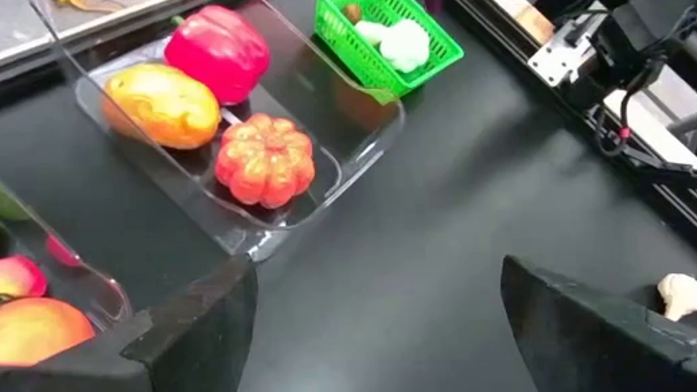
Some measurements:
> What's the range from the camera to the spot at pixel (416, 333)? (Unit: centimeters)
39.0 cm.
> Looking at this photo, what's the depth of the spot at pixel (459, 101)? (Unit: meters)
0.556 m.
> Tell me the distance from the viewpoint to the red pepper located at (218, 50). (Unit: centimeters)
36.4 cm.
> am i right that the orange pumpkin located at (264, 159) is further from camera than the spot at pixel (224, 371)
Yes.
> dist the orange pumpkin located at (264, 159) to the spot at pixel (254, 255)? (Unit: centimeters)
8.2 cm.
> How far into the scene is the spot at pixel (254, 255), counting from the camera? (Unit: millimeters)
363 mm.
